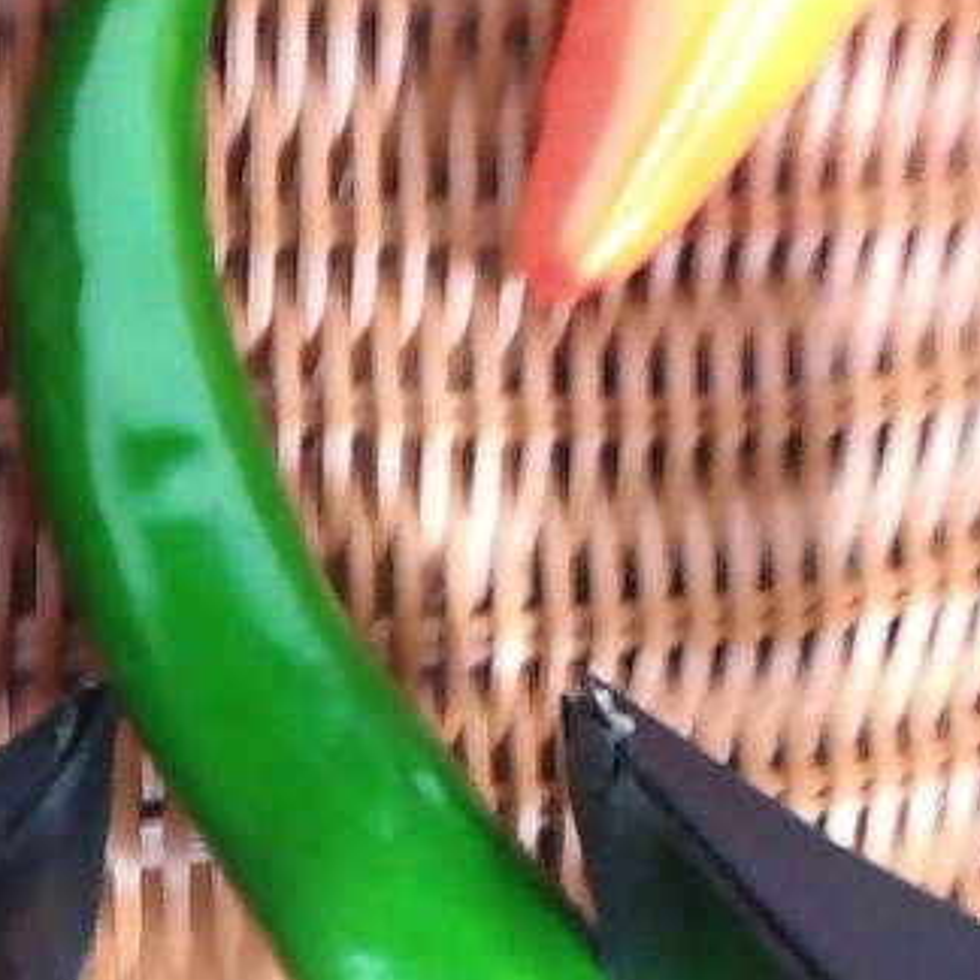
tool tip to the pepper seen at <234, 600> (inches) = 0.8
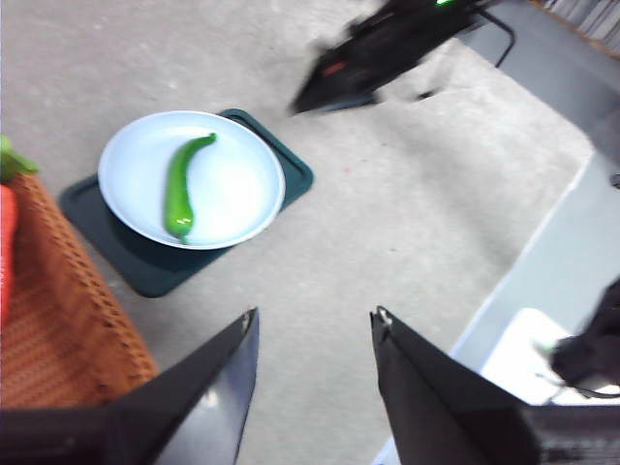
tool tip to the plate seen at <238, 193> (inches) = 16.7
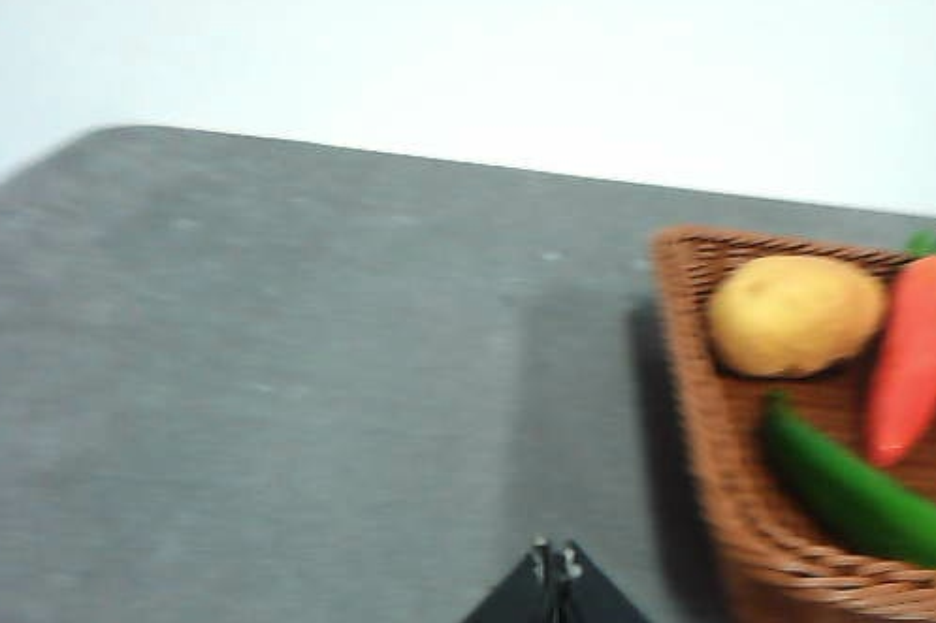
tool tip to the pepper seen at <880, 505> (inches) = 8.5
